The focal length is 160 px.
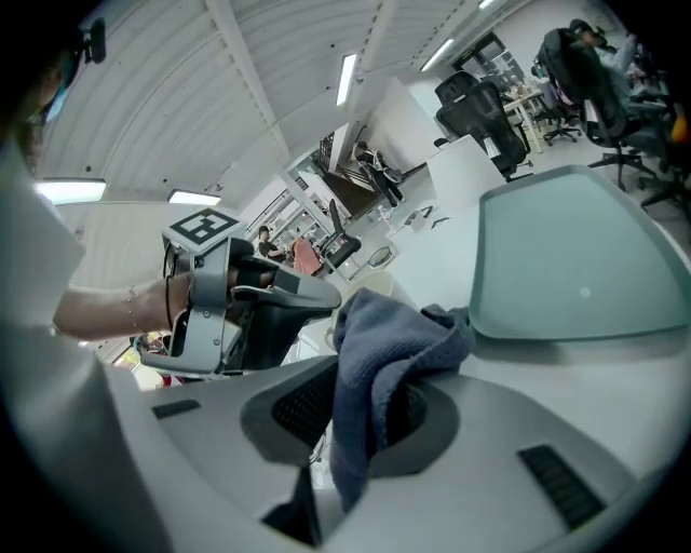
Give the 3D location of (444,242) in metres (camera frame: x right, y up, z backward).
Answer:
(0.182, 0.065, -0.297)

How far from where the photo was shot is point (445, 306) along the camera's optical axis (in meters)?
0.20

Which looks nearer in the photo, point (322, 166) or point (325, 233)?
point (325, 233)

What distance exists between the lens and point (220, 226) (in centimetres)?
12.3

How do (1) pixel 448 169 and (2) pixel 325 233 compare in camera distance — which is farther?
(2) pixel 325 233

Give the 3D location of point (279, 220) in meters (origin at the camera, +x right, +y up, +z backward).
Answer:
(-1.730, 1.276, -3.550)

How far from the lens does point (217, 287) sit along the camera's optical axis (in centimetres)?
9.7

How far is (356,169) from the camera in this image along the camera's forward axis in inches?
186.74

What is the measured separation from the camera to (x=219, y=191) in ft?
7.98

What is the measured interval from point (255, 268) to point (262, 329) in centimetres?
5.7

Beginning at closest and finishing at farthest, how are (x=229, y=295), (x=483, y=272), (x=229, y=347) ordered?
1. (x=229, y=347)
2. (x=229, y=295)
3. (x=483, y=272)

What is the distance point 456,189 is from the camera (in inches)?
13.65

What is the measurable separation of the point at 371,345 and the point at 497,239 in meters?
0.26

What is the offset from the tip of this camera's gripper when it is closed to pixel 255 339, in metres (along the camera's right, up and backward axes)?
(-0.081, -0.006, -0.023)

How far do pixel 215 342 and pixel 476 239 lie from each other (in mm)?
354

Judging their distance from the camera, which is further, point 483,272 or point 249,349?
point 483,272

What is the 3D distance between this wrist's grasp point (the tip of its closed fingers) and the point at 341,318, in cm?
2.5

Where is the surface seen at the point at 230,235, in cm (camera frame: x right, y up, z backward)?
(-10.7, 3.4, -12.2)

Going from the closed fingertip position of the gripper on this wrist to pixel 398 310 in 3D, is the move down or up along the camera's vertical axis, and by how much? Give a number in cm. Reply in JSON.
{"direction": "up", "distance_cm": 2.9}

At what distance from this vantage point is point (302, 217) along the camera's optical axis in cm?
363.6

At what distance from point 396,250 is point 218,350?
56.79 inches

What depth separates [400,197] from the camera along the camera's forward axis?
3.44m

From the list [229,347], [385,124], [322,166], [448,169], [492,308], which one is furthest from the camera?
[322,166]

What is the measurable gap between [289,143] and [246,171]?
3.633 feet

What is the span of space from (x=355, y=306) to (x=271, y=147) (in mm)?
3880

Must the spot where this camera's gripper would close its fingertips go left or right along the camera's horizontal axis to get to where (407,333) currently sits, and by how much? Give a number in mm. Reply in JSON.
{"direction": "right", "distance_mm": 37}

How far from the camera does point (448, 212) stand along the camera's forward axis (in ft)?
1.34
